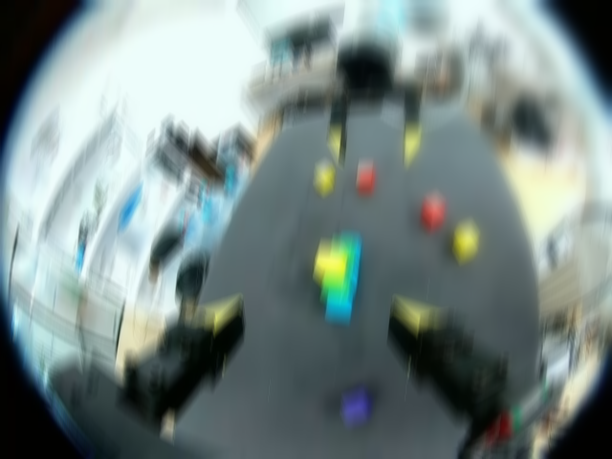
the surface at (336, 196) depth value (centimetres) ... 41
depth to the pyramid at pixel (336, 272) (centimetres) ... 23
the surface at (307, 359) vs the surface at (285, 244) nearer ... surface at (307, 359)
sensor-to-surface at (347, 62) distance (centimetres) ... 18
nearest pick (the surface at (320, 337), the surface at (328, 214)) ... surface at (320, 337)
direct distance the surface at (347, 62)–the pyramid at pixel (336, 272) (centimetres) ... 26
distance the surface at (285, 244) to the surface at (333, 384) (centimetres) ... 27
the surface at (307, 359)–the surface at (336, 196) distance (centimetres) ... 31
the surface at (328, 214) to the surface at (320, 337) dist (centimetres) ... 23
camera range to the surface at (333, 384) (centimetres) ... 23
